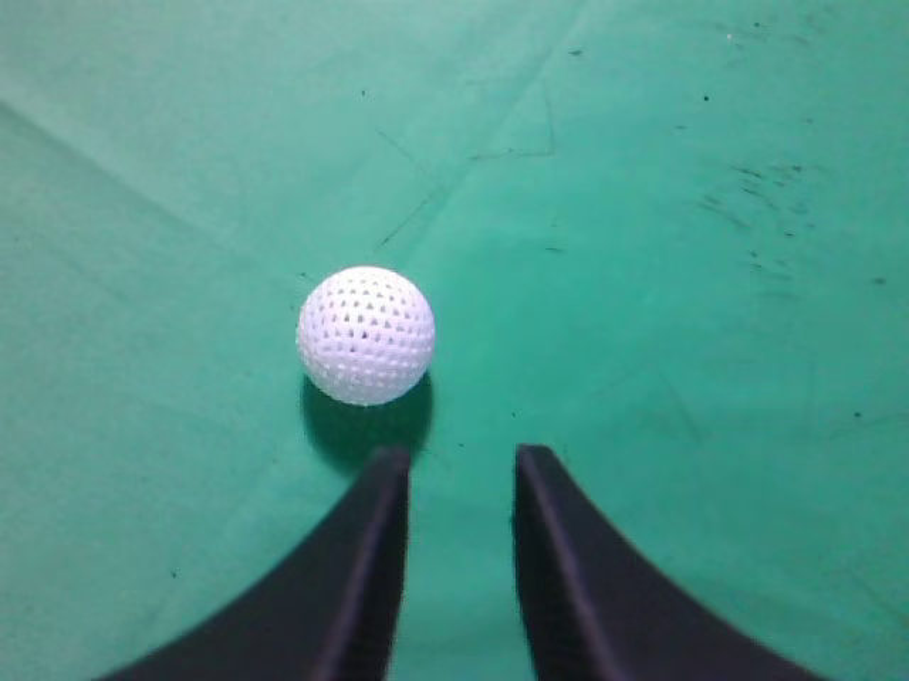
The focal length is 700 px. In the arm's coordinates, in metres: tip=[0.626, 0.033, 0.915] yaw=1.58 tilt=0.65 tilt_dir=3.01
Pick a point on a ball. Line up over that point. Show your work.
Ball: at (367, 322)
Where the gripper would land: (427, 507)
Gap right in the image: about -0.020 m
Gap up in the image: about 0.046 m
Image right, in the arm's axes = (cos(yaw), sin(yaw)) = (cos(1.58), sin(1.58)) = (-0.009, 1.000)
Image up, in the arm's axes = (-sin(yaw), cos(yaw)) = (-1.000, -0.009)
Move = gap right * image right + gap up * image up = -0.020 * (-0.009, 1.000) + 0.046 * (-1.000, -0.009) = (-0.046, -0.020) m
Goal = tip + move = (0.626, 0.033) + (-0.046, -0.020) = (0.580, 0.013) m
Length of the move = sqrt((-0.046)^2 + (-0.020)^2) = 0.050 m
Lined up to begin with (within 0.02 m)? 0.050 >= 0.02, so no
